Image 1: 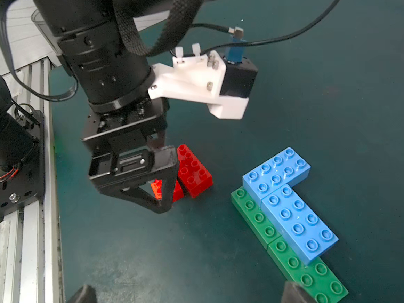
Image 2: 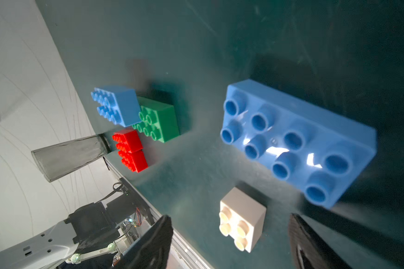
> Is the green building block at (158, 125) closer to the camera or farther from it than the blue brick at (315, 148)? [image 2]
farther
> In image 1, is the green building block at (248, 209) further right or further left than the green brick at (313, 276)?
left
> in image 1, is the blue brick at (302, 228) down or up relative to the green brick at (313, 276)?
up
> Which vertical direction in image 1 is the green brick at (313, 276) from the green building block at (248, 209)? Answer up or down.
down
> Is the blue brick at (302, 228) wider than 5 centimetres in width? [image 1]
no
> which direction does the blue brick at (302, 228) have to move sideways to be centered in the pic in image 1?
left
